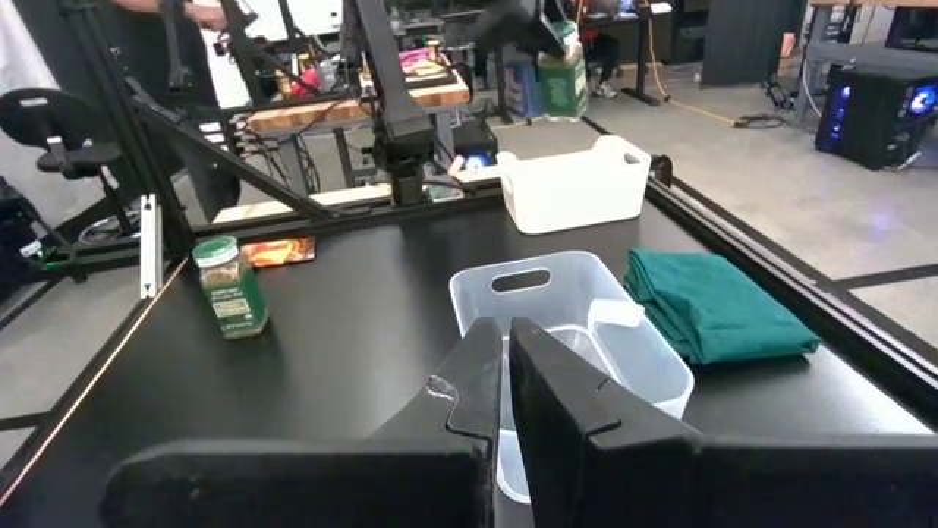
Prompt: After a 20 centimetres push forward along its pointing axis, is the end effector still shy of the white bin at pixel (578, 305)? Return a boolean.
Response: true

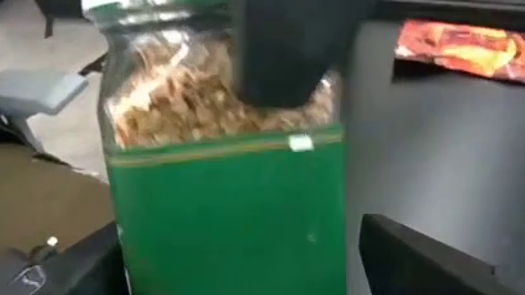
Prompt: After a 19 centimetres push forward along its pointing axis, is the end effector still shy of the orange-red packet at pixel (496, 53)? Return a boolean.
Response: true

